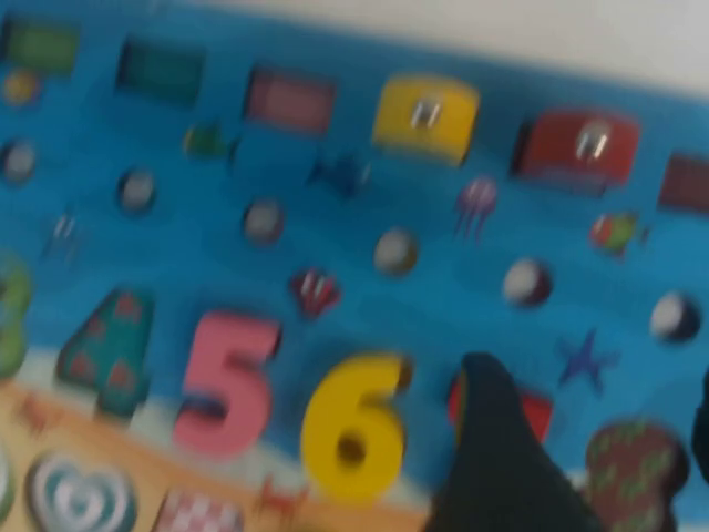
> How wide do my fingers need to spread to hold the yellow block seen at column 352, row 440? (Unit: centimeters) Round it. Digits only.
3
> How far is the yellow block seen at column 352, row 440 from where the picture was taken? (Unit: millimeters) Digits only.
197
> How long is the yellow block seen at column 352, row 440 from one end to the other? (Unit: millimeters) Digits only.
43
